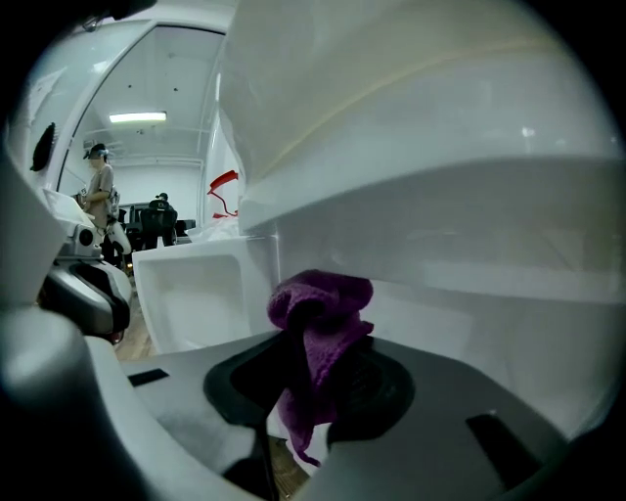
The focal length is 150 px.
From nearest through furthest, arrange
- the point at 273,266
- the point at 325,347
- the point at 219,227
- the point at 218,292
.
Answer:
the point at 325,347
the point at 273,266
the point at 218,292
the point at 219,227

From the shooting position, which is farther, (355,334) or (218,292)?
(218,292)

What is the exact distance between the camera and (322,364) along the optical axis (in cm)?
6.8

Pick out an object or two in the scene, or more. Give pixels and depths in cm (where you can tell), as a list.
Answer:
- cloth (318,337): 7.9 cm
- white inner wall (470,314)

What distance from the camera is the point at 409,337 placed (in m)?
0.188

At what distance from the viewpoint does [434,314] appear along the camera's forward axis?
6.45 inches

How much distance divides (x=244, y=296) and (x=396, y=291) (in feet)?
0.676

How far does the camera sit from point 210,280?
0.166m

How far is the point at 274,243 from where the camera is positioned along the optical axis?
124 mm

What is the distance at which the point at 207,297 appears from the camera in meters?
0.173

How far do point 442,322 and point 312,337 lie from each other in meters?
0.200

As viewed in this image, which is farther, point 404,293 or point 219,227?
point 219,227

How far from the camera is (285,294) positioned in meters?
0.091

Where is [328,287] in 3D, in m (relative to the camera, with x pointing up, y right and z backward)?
(-0.022, 0.009, -0.089)

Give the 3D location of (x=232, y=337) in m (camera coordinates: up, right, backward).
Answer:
(-0.122, -0.117, -0.179)

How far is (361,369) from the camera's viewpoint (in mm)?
61

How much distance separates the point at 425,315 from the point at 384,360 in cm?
18.0

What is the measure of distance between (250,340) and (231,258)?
8.3 cm
